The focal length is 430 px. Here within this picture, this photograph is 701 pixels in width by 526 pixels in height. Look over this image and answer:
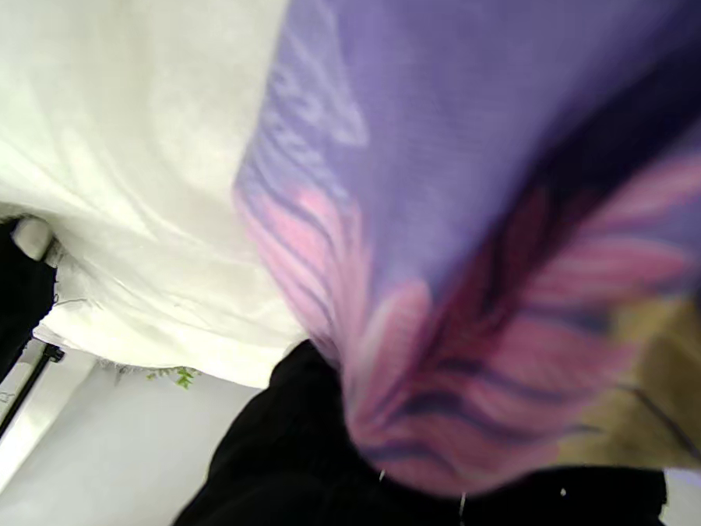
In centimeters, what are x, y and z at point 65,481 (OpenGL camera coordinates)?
(-46.8, -36.3, -73.5)

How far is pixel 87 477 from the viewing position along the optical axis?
72.9 cm

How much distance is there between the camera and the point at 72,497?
0.718m

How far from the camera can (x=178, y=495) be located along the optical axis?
66.6 cm

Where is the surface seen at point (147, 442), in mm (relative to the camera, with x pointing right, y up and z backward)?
(-336, -300, -735)

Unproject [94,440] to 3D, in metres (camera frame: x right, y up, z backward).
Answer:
(-0.435, -0.306, -0.763)

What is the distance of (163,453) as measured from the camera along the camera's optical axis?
0.716 metres

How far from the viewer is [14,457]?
804mm

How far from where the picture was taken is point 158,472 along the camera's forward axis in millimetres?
699

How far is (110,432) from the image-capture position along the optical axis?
762 millimetres

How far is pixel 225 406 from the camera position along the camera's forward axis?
2.414 feet

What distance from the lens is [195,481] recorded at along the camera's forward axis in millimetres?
671
